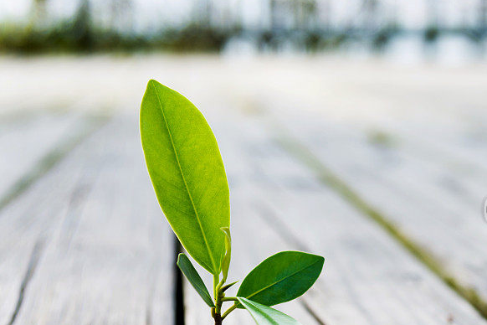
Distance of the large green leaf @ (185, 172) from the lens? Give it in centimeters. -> 35.0 centimeters.
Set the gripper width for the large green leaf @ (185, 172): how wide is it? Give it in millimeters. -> 23 millimeters.
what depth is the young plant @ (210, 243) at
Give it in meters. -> 0.358 meters.
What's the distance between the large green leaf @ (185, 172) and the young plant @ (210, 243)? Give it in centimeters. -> 2.5 centimeters.
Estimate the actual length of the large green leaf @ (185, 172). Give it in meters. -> 0.064 meters.
